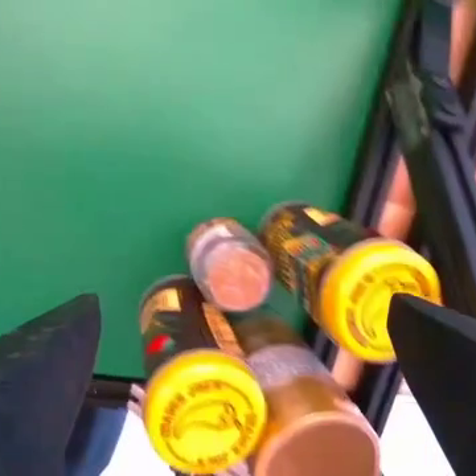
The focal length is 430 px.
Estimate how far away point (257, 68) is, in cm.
24.9
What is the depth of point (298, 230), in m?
0.232
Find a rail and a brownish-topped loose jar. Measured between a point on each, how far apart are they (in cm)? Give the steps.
Rail: pixel (436, 172), depth ≈ 20.1 cm
Brownish-topped loose jar: pixel (226, 265), depth ≈ 21.7 cm
Difference in the image plane ≈ 10.8 cm
Depth difference = 21.7 - 20.1 = 1.6 cm
Total distance = sqrt(difference in the image plane^2 + depth difference^2) = sqrt(10.8^2 + 1.6^2) = 10.9 cm
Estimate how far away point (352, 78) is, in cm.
25.7
